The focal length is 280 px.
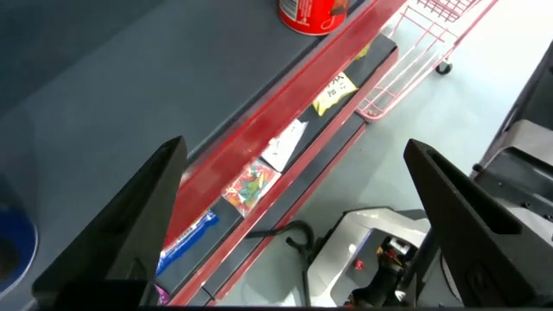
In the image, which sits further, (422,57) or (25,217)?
(422,57)

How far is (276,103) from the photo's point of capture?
0.25 metres

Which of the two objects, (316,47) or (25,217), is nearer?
(25,217)

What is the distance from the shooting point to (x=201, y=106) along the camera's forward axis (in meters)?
0.23

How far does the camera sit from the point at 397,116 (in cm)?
130.9

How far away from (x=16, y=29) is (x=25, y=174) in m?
0.15

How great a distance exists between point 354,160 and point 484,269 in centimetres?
117.8

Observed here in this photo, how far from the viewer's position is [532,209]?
0.34 metres

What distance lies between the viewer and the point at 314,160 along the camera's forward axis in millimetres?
1117

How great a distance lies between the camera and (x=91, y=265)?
67 mm

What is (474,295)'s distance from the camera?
0.277 feet

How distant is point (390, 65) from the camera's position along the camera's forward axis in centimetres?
81.3

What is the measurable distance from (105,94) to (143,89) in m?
0.03

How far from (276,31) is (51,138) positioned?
20.9 cm

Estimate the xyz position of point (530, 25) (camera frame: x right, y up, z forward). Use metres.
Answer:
(1.439, 0.778, 1.579)

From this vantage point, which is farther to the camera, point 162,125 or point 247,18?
point 247,18

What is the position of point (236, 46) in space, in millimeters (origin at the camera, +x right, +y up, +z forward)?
(-36, 106, 255)
